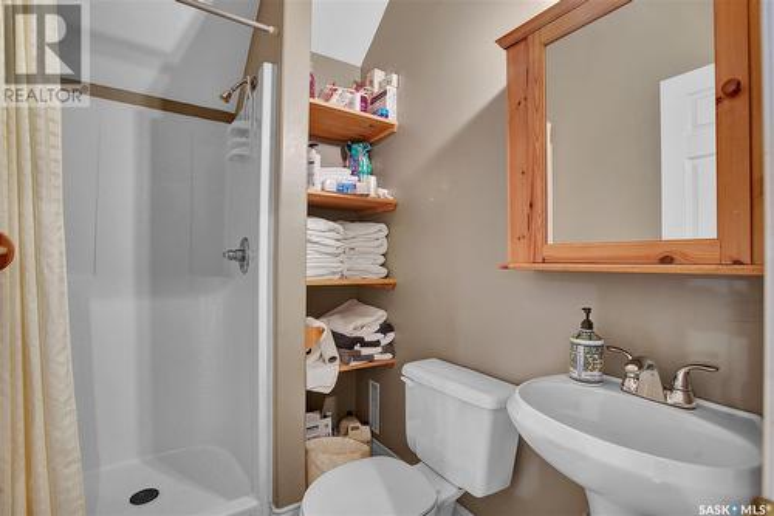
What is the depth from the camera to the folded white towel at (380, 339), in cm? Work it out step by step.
Edges: (363, 341), (394, 338)
True size across the view ≈ 14.7 cm
Size in the image = √((394 − 363)² + (341 − 338)²) = 31 px
Focal length ≈ 390 px
Distance = focal length × true size / size in the image = 390 × 14.7 / 31 = 184.9 cm
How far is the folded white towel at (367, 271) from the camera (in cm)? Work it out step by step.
Edges: (342, 270), (388, 272)
True size across the view ≈ 21.9 cm
Size in the image = √((388 − 342)² + (272 − 270)²) = 46 px
Distance = focal length × true size / size in the image = 390 × 21.9 / 46 = 185.7 cm
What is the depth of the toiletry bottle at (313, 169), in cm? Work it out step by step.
Edges: (314, 143), (315, 189)
True size across the view ≈ 20.5 cm
Size in the image = √((315 − 314)² + (189 − 143)²) = 46 px
Distance = focal length × true size / size in the image = 390 × 20.5 / 46 = 173.8 cm
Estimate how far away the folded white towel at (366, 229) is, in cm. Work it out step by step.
Edges: (342, 229), (388, 229)
True size across the view ≈ 22.3 cm
Size in the image = 388 − 342 = 46 px
Distance = focal length × true size / size in the image = 390 × 22.3 / 46 = 189.1 cm
